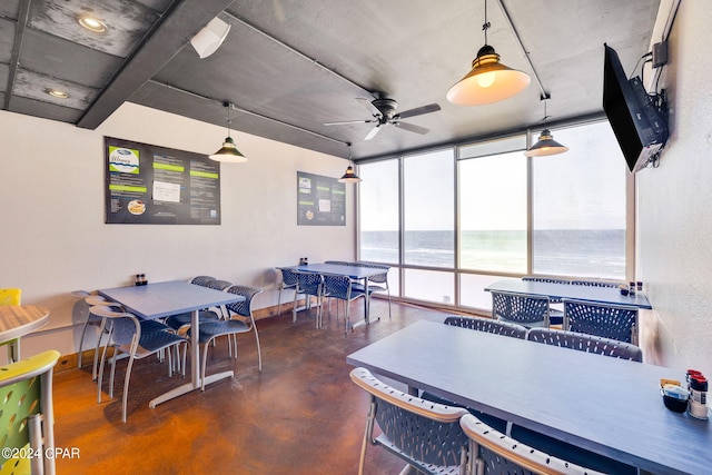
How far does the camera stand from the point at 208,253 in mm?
4172

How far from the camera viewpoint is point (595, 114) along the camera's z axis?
392cm

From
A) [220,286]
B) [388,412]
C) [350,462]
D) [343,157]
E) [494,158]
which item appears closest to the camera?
[388,412]

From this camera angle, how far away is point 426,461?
3.69 feet

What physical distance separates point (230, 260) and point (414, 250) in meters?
3.36

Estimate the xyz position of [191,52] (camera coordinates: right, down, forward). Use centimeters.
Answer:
(-142, -160, 255)

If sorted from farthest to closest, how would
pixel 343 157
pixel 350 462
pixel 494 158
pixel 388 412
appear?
pixel 343 157 > pixel 494 158 > pixel 350 462 > pixel 388 412

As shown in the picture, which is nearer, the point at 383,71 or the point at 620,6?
the point at 620,6

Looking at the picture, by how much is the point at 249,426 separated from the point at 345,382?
93 cm

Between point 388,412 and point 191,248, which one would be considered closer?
point 388,412

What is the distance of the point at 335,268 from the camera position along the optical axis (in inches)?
196

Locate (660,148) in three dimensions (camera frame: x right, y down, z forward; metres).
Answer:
(1.84, -0.54, 1.78)

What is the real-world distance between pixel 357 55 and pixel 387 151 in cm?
342

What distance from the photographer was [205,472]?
5.71ft

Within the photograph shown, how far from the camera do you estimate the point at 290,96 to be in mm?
3441

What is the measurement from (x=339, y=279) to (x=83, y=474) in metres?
3.00

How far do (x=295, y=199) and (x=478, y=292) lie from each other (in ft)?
11.8

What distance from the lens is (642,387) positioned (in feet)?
3.83

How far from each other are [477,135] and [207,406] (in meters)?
5.12

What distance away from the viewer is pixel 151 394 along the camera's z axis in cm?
255

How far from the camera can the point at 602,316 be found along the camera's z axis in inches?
94.5

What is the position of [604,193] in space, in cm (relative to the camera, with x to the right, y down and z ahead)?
(331, -59, 392)

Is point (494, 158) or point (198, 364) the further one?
point (494, 158)
